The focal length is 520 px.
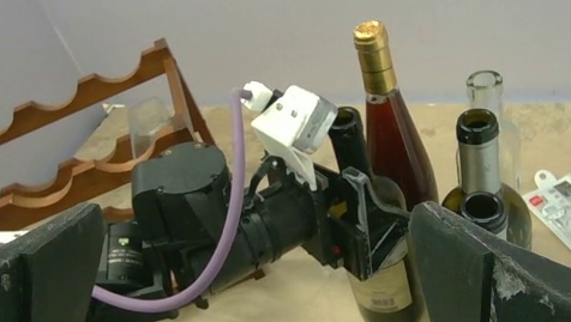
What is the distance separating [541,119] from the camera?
0.766 m

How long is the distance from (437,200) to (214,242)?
0.295 meters

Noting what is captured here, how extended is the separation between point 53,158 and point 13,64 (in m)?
0.209

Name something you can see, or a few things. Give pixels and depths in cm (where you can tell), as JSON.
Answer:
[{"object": "dark green wine bottle", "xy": [385, 283]}, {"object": "gold cap", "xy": [374, 55], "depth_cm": 45.5}]

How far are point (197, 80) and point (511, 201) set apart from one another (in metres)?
0.729

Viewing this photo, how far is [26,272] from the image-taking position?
3.91 inches

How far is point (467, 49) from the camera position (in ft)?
2.572

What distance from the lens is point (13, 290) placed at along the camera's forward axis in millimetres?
94

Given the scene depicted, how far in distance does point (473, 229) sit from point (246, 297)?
1.946 feet

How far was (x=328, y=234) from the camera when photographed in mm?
423

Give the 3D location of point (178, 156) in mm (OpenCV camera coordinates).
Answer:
(-76, -3, 364)

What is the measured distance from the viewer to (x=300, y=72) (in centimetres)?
92.4

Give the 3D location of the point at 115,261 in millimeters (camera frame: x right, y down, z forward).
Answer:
(-124, 73, 374)

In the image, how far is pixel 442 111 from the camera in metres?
0.838

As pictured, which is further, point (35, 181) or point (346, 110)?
point (35, 181)

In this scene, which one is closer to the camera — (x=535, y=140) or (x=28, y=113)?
(x=28, y=113)

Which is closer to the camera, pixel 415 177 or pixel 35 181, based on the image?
pixel 415 177

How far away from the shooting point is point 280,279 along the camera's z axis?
68.7 centimetres
